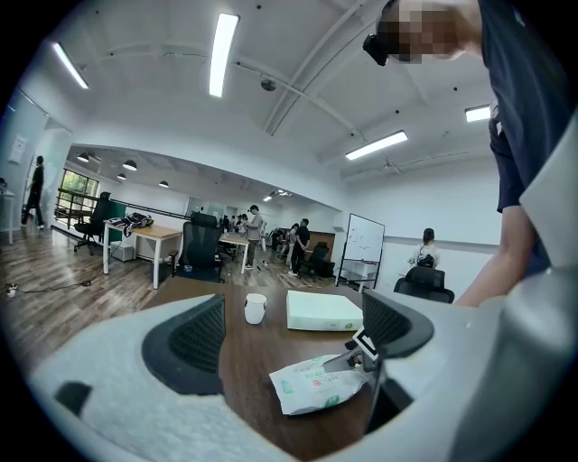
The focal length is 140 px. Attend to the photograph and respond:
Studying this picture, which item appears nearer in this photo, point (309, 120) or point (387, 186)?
point (309, 120)

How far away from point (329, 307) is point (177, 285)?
0.707 m

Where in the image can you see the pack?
(314, 386)

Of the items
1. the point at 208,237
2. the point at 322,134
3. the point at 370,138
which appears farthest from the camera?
the point at 322,134

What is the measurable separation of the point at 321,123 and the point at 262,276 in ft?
11.769

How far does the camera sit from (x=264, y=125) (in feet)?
9.212

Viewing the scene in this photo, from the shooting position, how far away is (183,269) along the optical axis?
130.5 centimetres

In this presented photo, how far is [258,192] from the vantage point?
488.5 centimetres

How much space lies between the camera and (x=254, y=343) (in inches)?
12.93

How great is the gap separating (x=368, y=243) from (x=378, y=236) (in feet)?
1.458

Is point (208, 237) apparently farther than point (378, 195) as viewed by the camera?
No

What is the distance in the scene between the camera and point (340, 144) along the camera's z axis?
2895 mm

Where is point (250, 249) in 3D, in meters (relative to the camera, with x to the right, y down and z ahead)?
(-1.018, 0.510, 3.296)

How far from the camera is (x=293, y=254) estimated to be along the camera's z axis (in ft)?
11.984

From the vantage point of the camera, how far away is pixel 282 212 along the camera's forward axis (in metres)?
5.182

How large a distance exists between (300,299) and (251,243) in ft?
9.540

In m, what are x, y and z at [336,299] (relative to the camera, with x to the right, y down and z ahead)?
(0.226, 0.355, 0.625)

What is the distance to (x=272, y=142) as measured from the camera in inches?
117.24
